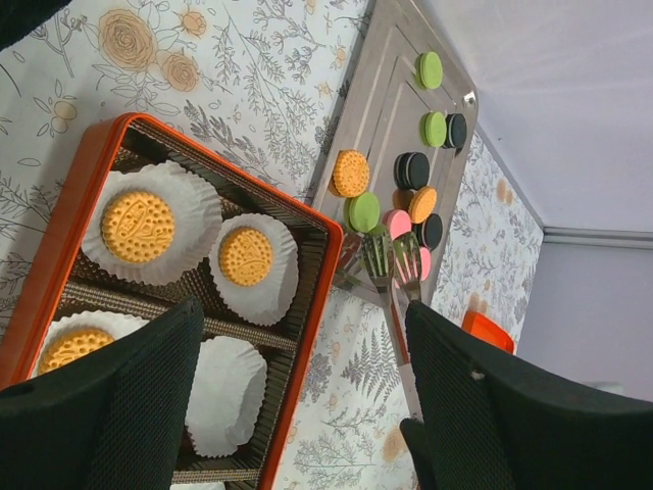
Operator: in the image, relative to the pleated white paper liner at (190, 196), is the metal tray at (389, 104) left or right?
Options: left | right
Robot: right
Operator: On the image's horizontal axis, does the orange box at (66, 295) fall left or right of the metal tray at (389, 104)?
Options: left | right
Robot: left
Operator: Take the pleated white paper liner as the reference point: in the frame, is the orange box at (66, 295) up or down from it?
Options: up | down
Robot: down
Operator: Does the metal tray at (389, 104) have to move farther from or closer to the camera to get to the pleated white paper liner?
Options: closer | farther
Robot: closer
